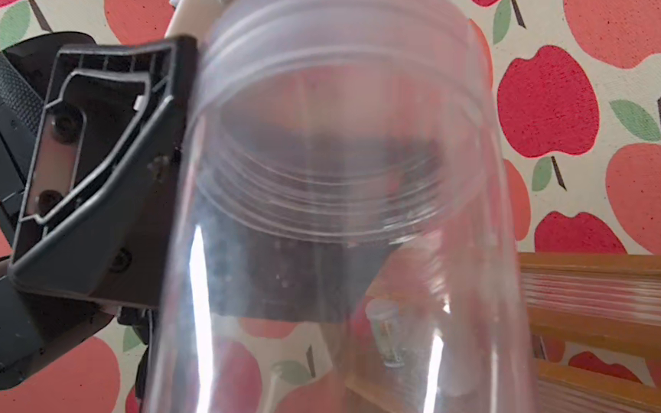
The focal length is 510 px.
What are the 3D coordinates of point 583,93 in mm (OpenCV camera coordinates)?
(297, -123, 607)

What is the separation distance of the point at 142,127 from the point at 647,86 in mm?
553

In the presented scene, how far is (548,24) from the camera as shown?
0.63 m

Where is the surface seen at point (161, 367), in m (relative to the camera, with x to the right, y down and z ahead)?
(-0.027, 0.024, 0.082)

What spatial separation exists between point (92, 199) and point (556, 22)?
2.053ft

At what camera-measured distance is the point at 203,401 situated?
7.5 centimetres

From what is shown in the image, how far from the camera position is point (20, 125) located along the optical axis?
21.4 centimetres

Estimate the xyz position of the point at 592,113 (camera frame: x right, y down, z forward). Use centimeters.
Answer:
(30.7, -10.0, 60.3)

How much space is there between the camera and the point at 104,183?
0.407 feet

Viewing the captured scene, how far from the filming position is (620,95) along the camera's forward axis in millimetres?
559

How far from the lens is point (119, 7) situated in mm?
719

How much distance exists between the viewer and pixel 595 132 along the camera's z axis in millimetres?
605

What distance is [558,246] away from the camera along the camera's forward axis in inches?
28.53

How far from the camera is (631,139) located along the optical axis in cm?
56.1

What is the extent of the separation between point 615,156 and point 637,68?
0.321ft
